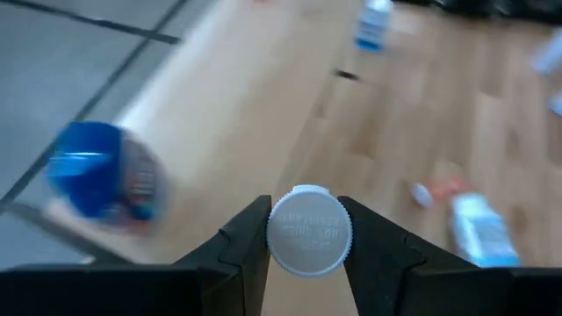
The image puts the spot at <239, 163> at a depth of 262 mm.
The image puts the spot at <325, 201> at a depth of 87 mm.
The image puts the spot at <418, 203> at a depth of 379 mm.
The image puts the spot at <84, 27> at a depth of 2061 mm.
The image puts the spot at <128, 151> at a depth of 199 mm.
The image puts the spot at <491, 120> at a depth of 430 mm.
